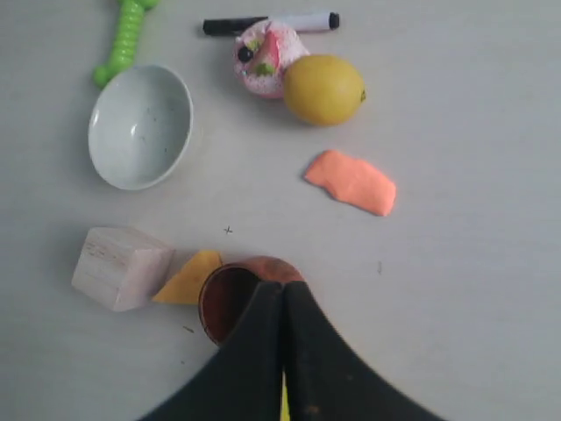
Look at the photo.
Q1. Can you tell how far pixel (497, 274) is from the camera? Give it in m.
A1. approx. 0.323 metres

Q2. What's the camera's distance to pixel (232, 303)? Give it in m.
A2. approx. 0.354 metres

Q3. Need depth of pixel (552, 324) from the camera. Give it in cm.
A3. approx. 30.6 centimetres

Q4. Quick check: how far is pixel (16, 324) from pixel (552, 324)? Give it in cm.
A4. approx. 56.2 centimetres

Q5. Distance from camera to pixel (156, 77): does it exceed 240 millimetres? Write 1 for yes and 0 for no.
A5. 1

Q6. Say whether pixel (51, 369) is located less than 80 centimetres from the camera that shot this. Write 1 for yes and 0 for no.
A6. 1

